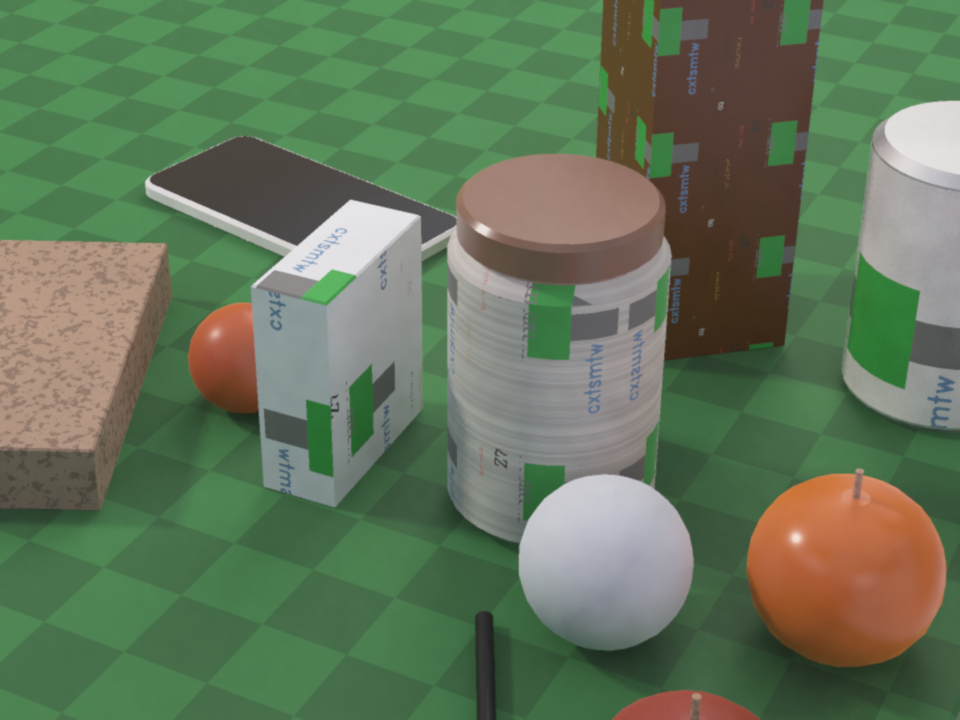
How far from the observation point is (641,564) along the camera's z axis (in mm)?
574

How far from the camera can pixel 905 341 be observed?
2.289 ft

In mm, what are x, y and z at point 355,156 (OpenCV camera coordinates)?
(-62, -101, 917)

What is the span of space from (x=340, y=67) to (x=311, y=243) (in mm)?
370

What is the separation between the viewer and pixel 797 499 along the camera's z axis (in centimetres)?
58.8

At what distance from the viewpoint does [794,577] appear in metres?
0.574

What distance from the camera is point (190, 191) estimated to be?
86.6cm

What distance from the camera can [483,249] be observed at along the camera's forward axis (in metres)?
0.597

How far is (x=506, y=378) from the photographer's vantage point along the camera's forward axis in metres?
0.612

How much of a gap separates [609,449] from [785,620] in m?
0.087

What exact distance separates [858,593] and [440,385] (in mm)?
228

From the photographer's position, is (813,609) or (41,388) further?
(41,388)

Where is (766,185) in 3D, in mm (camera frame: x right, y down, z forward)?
(112, -68, 725)

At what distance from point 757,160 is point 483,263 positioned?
0.165m

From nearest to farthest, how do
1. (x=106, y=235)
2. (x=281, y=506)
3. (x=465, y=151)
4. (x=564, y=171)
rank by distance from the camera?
1. (x=564, y=171)
2. (x=281, y=506)
3. (x=106, y=235)
4. (x=465, y=151)

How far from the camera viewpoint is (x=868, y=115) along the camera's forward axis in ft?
3.162

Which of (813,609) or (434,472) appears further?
(434,472)
